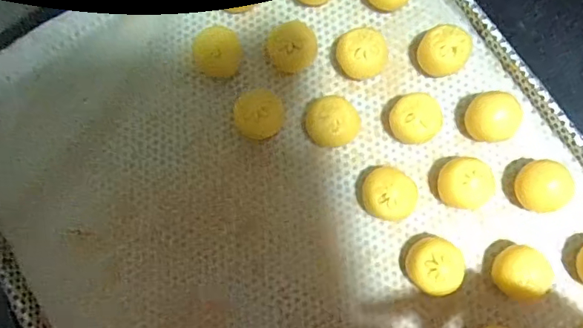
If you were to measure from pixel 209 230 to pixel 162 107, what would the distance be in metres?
0.081

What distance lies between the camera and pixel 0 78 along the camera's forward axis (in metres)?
0.274

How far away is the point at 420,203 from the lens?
0.852ft

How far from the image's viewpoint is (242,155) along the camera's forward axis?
27.0 cm

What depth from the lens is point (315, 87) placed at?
275mm

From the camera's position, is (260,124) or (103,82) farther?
(103,82)

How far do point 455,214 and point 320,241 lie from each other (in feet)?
0.253

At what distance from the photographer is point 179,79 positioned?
0.917 feet

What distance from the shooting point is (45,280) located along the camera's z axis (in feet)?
0.867

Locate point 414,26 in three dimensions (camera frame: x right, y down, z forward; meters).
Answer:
(0.074, -0.083, 0.276)

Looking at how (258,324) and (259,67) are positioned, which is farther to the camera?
(259,67)

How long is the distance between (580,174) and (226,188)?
7.87 inches

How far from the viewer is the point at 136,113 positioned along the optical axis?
27.8cm

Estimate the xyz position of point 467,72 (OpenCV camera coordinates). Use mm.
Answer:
(104, -54, 270)

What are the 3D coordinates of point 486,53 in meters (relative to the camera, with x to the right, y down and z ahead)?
(0.115, -0.065, 0.270)

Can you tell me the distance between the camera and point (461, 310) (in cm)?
24.8

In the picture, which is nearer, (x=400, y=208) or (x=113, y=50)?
(x=400, y=208)

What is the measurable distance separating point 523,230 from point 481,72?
0.093 metres

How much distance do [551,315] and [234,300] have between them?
17.1 centimetres

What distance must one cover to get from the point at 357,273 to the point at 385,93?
10.5 cm

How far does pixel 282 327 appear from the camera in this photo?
0.251m
